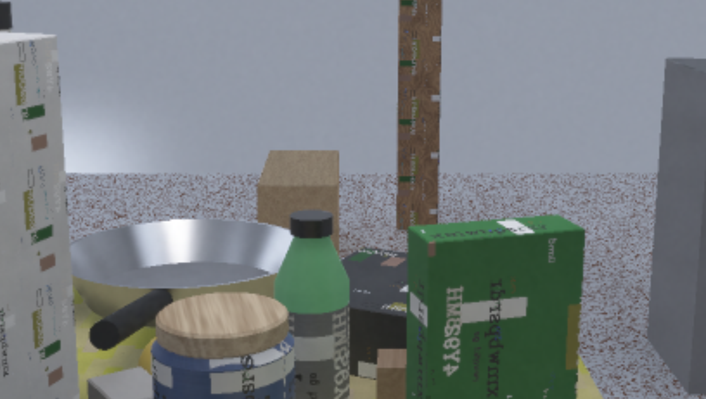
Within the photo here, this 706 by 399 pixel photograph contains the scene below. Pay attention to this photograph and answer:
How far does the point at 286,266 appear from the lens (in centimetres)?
75.4

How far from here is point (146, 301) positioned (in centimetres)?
89.3

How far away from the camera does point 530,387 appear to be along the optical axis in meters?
0.63

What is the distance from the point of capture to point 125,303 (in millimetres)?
979

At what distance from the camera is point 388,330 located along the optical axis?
0.85 m

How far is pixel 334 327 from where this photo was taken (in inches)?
29.72

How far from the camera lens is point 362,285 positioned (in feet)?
3.00

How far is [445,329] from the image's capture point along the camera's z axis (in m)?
0.61

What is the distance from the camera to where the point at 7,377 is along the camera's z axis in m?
0.49
